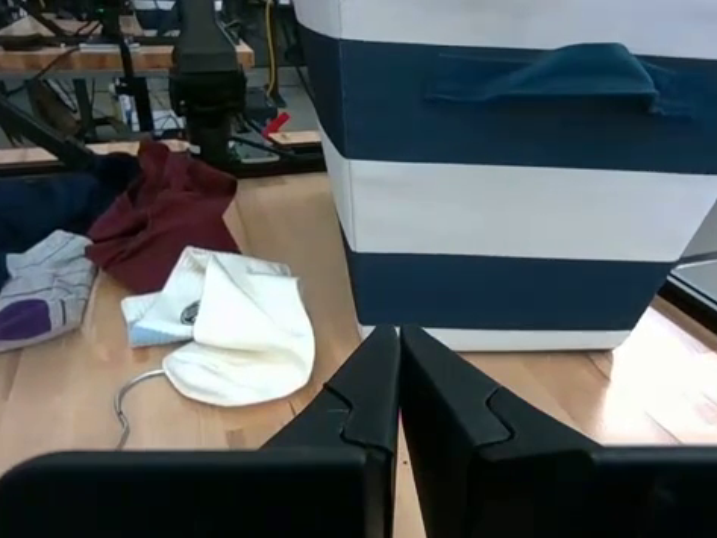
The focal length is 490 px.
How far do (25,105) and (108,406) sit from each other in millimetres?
1432

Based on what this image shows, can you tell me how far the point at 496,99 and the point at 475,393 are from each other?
22.5 cm

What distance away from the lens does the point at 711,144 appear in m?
0.283

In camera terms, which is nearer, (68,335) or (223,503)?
(223,503)

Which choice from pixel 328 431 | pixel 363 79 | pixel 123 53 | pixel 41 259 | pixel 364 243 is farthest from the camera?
pixel 123 53

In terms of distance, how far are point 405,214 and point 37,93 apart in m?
1.644

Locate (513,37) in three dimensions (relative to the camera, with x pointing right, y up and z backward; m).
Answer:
(0.077, 0.115, -0.243)

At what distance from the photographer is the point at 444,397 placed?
0.231 feet

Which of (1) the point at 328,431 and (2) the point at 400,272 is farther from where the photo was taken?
(2) the point at 400,272

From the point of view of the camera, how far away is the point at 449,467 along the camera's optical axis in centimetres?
6.7

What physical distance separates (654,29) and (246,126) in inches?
20.56

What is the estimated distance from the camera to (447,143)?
0.906 ft

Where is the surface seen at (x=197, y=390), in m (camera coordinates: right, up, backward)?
(-0.106, -0.080, -0.325)

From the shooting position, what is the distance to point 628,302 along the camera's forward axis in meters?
0.355

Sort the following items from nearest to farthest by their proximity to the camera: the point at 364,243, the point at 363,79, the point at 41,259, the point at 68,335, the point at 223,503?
the point at 223,503 → the point at 363,79 → the point at 364,243 → the point at 68,335 → the point at 41,259

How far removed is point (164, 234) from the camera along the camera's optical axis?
0.459 metres

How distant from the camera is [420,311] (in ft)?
1.157

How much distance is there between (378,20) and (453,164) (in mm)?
88

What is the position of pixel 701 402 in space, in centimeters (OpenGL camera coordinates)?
(24.5, -9.5, -34.8)

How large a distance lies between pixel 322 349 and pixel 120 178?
13.56 inches

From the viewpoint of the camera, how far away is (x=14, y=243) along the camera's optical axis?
464 millimetres

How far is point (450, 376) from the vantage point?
0.255 feet

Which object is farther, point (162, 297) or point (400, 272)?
point (162, 297)
